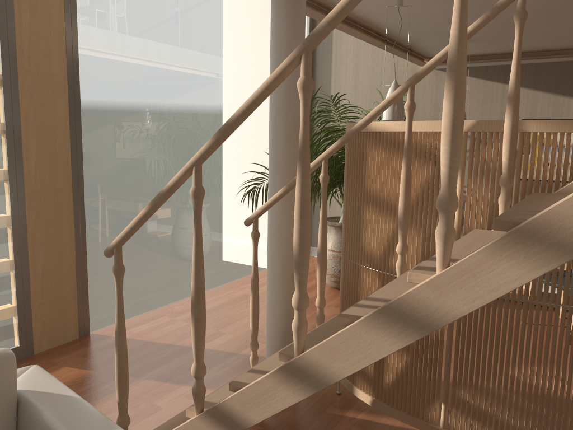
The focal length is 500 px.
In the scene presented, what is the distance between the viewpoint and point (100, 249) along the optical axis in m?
3.93

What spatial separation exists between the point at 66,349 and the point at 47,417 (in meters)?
2.09

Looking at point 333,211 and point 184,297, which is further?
point 333,211

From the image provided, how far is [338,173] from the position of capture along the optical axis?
16.1 feet

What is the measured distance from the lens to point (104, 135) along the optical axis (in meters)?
3.86

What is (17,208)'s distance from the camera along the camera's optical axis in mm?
3319

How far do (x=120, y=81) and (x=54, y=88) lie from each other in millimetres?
590

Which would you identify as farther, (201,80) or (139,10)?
(201,80)

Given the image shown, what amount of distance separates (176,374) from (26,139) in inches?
73.3

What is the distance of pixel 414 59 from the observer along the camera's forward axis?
516 centimetres

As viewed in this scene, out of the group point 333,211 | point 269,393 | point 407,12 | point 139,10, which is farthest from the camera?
point 333,211

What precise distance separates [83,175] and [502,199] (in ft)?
9.68

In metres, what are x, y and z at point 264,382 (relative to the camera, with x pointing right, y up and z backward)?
(-0.07, -0.54, -1.60)

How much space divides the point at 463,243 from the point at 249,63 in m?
4.07

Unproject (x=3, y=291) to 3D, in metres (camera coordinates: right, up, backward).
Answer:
(-1.88, -0.51, -3.29)

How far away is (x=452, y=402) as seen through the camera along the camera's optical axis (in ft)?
7.88

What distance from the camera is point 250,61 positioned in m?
5.34

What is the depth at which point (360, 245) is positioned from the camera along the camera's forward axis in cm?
273

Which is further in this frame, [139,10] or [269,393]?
[139,10]

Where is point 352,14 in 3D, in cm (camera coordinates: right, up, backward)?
(50, 150, -372)

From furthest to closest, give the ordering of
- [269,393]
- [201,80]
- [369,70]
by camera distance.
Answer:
1. [369,70]
2. [201,80]
3. [269,393]

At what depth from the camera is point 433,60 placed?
2.12 metres

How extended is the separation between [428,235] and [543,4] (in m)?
2.07
